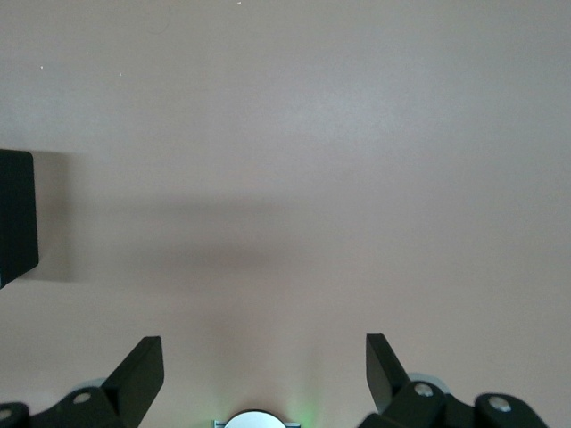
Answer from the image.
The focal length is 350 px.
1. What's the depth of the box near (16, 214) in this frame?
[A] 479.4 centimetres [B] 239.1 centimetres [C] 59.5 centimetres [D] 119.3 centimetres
C
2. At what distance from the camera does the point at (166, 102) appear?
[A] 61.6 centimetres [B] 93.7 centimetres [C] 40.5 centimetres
A
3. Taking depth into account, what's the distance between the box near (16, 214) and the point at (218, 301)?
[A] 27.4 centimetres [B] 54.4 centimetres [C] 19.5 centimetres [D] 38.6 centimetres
D
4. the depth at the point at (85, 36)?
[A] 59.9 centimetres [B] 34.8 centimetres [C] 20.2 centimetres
A
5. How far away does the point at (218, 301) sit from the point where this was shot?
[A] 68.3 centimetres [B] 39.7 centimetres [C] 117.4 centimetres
A
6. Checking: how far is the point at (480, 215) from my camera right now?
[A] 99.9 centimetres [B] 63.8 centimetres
B
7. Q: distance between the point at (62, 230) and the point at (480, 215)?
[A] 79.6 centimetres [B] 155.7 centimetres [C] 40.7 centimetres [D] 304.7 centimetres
A
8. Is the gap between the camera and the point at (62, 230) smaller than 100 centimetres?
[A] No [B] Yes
B
